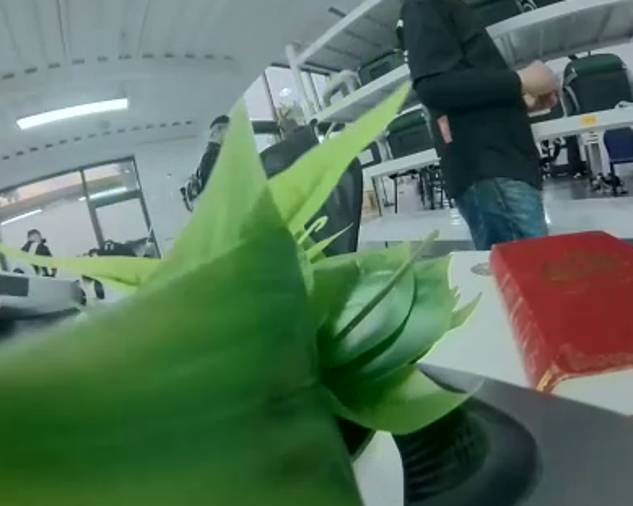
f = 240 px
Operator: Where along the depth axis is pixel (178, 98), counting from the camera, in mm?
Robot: 2884mm
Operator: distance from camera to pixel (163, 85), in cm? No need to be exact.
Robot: 243cm
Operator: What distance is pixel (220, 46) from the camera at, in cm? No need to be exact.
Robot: 217cm
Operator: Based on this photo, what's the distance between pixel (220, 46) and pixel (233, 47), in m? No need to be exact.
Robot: 0.17m
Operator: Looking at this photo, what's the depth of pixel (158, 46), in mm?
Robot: 1752mm
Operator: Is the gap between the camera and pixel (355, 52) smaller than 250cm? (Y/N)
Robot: Y
